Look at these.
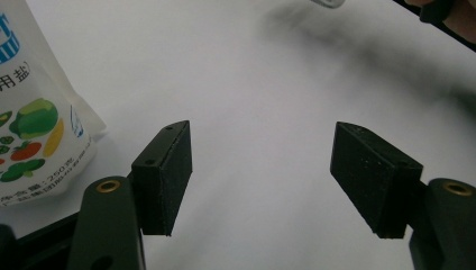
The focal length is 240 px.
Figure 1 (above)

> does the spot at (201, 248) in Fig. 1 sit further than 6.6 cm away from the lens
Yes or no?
yes
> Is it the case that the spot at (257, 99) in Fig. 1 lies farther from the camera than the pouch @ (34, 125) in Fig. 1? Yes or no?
yes
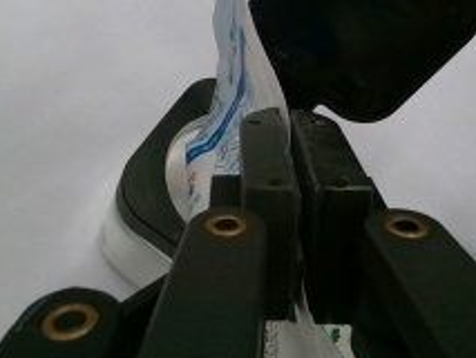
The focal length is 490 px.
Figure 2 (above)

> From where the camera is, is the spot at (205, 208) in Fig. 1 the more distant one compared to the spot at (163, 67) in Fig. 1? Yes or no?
no
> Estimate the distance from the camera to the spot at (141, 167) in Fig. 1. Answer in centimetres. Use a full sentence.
The depth of the spot at (141, 167) in Fig. 1 is 7.1 cm.
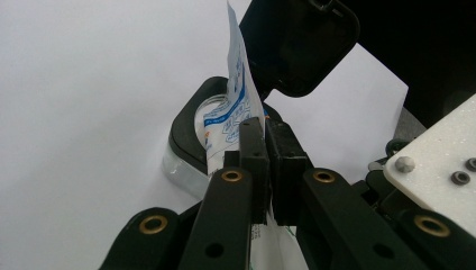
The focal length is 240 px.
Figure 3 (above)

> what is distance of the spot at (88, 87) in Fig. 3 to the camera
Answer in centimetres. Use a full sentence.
The estimated depth of the spot at (88, 87) in Fig. 3 from the camera is 23.6 cm.
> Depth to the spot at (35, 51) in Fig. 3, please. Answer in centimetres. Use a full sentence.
From where the picture was taken, the spot at (35, 51) in Fig. 3 is about 23.2 cm away.
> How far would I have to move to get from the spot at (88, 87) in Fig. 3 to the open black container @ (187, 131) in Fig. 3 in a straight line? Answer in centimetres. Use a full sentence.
The estimated distance from the open black container @ (187, 131) in Fig. 3 to the spot at (88, 87) in Fig. 3 is 14.1 cm.
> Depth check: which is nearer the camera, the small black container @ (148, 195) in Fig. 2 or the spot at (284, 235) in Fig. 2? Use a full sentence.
Comparing the small black container @ (148, 195) in Fig. 2 and the spot at (284, 235) in Fig. 2, the smaller distance from the camera belongs to the spot at (284, 235) in Fig. 2.
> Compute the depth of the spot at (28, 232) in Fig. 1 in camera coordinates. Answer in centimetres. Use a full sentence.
The spot at (28, 232) in Fig. 1 lies at roughly 13.3 cm from the camera.
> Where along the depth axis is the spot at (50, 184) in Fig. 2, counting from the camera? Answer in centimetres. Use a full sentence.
The distance from the camera to the spot at (50, 184) in Fig. 2 is 24.1 cm.
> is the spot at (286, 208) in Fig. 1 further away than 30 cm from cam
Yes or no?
no
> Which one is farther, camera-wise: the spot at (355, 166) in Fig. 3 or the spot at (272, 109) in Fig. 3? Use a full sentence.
Of the two, the spot at (355, 166) in Fig. 3 and the spot at (272, 109) in Fig. 3, the farther is the spot at (355, 166) in Fig. 3.
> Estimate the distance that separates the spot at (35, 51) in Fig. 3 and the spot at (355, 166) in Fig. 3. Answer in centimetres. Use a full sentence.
In the real scene, the spot at (35, 51) in Fig. 3 and the spot at (355, 166) in Fig. 3 are separated by 37.8 cm, point to point.
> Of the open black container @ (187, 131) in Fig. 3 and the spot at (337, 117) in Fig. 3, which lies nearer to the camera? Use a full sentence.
When the open black container @ (187, 131) in Fig. 3 and the spot at (337, 117) in Fig. 3 are compared by distance to the camera, the closer is the open black container @ (187, 131) in Fig. 3.
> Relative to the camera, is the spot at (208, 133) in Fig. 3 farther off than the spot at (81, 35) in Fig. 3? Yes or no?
no
